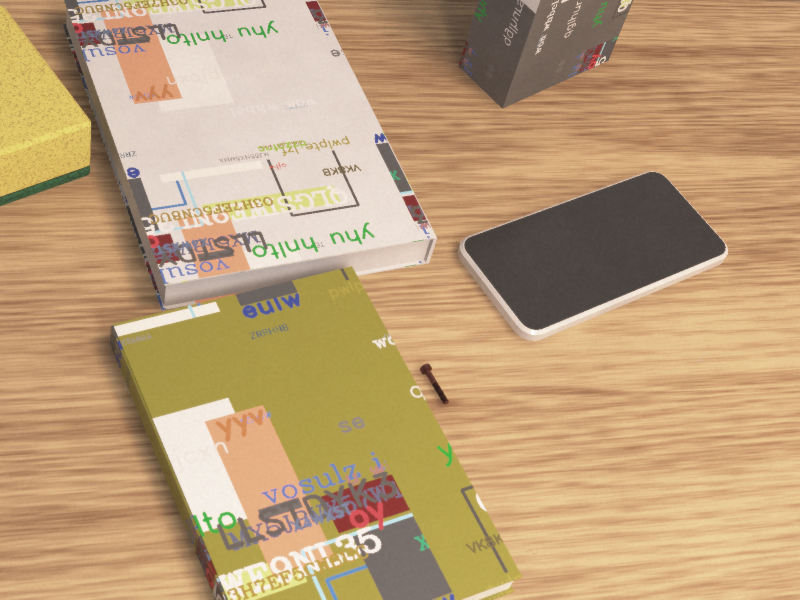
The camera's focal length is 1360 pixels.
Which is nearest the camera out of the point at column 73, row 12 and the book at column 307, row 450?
The book at column 307, row 450.
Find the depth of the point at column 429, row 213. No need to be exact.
730 mm.
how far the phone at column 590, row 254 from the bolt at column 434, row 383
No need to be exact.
127 mm.
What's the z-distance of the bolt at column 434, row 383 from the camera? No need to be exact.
655 mm.
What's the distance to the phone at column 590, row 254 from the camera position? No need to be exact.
723 mm.
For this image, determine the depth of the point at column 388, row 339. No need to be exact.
652 mm.
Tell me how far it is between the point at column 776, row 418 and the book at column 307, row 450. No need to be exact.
247 mm.
